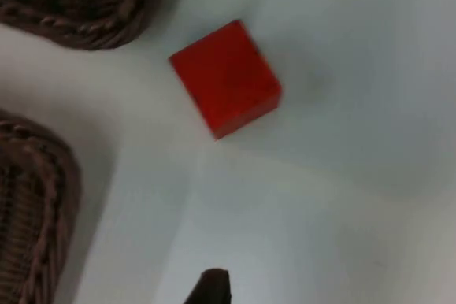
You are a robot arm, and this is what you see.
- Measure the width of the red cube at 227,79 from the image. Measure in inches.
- 1.9 inches
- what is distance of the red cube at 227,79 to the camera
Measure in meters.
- 0.276 meters
